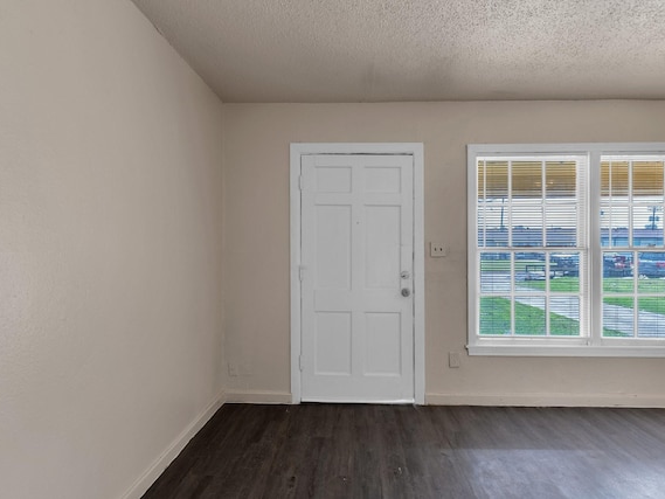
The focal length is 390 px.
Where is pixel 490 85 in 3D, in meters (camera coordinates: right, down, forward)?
(1.18, -1.22, 2.86)

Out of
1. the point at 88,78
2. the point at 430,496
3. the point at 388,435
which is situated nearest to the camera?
the point at 88,78

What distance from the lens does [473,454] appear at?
2376 millimetres

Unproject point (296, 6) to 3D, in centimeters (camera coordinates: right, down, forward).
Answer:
(-18, -122, 196)

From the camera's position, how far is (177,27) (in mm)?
2192

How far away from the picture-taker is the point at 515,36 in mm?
2194

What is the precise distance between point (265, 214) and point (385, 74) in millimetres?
1427

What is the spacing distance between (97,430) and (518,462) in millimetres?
2249

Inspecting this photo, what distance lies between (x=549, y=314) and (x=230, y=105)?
3.18 m

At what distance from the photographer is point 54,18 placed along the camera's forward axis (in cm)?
149

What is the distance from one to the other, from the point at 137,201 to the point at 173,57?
101 centimetres

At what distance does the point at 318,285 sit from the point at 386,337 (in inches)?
27.7

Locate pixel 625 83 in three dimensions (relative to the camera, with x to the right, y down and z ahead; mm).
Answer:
(2150, -1215, 2763)

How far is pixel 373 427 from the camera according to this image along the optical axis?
275 cm

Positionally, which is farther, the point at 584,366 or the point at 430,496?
the point at 584,366

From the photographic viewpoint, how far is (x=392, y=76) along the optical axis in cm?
271

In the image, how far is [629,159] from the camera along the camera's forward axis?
308 cm

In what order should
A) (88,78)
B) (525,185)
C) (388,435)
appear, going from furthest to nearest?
(525,185) → (388,435) → (88,78)

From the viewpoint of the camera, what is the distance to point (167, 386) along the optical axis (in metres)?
2.35

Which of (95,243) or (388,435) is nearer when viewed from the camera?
(95,243)

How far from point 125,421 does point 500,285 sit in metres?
2.77

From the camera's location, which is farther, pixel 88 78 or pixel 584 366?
pixel 584 366

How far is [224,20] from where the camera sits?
6.92 ft
